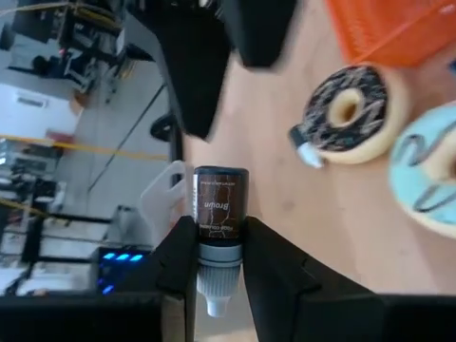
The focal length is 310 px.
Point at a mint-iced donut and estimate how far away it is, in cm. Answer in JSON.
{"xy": [445, 199], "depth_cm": 17.4}
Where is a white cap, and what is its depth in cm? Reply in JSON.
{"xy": [217, 278], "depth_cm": 9.9}
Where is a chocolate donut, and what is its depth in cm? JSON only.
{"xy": [358, 107], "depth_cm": 23.7}
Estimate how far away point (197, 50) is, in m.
0.15
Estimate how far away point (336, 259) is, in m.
0.26
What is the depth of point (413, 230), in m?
0.21
